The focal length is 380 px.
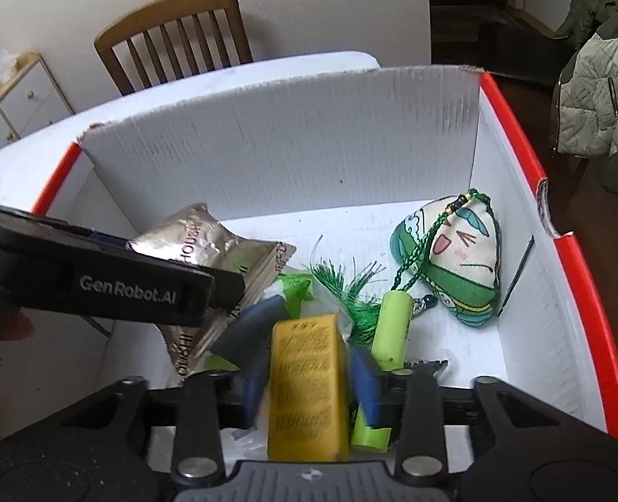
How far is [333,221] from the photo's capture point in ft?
0.911

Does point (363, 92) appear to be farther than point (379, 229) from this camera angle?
No

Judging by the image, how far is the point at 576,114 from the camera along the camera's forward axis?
83.4 cm

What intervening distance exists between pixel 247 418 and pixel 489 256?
15.3 cm

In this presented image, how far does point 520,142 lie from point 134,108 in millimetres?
491

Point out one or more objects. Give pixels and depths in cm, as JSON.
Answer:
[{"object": "yellow box", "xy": [308, 383], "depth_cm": 13.0}]

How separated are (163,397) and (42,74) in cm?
140.1

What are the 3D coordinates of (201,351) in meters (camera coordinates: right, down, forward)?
(-0.052, 0.048, 0.175)

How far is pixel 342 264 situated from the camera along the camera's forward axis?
254mm

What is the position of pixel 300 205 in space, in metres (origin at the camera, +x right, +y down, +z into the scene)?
(-0.007, -0.034, 0.283)

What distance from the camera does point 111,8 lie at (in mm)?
894

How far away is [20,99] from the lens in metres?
0.879

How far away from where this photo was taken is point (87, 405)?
71mm

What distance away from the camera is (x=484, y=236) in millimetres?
185

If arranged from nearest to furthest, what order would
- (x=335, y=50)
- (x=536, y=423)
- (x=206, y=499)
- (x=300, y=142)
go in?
(x=206, y=499) < (x=536, y=423) < (x=300, y=142) < (x=335, y=50)

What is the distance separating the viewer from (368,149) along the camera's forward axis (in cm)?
24.2

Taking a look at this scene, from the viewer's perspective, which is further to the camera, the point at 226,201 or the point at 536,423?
the point at 226,201

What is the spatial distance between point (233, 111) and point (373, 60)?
27.5cm
